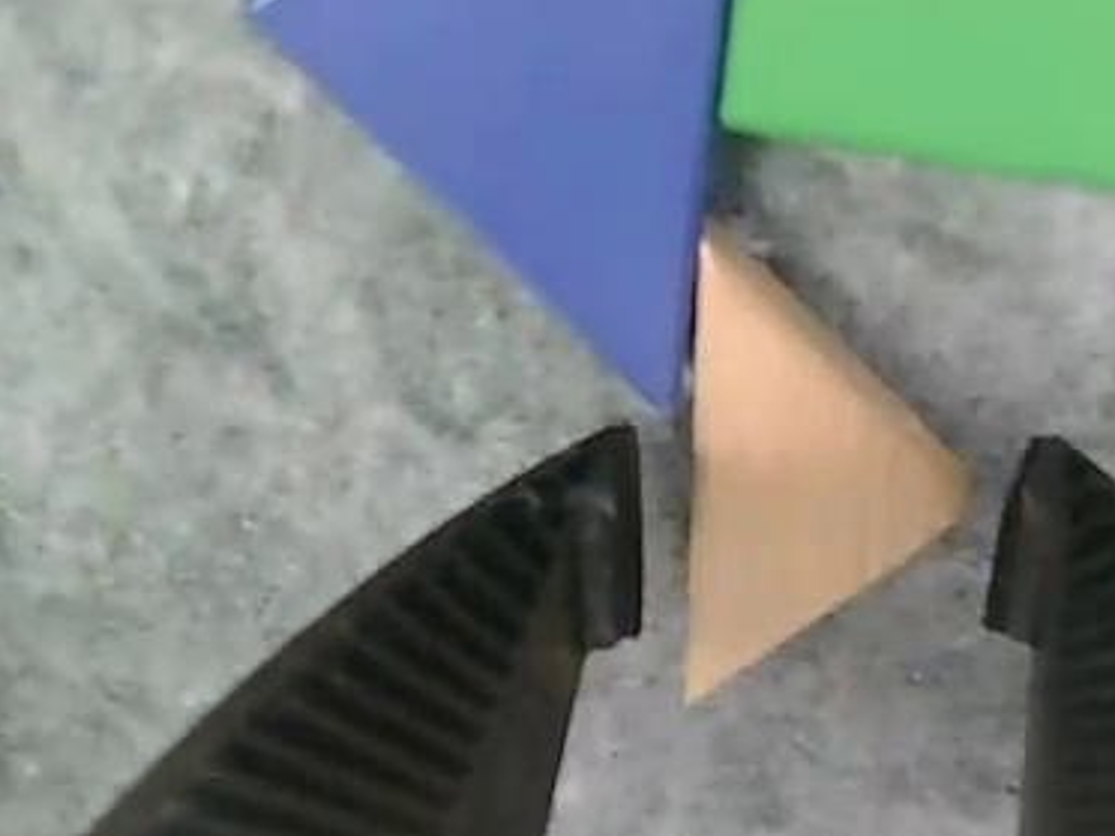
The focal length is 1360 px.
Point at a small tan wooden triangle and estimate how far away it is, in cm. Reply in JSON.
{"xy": [789, 438], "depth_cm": 11.3}
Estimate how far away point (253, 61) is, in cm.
11.0
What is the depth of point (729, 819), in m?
0.14
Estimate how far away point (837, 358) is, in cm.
11.2
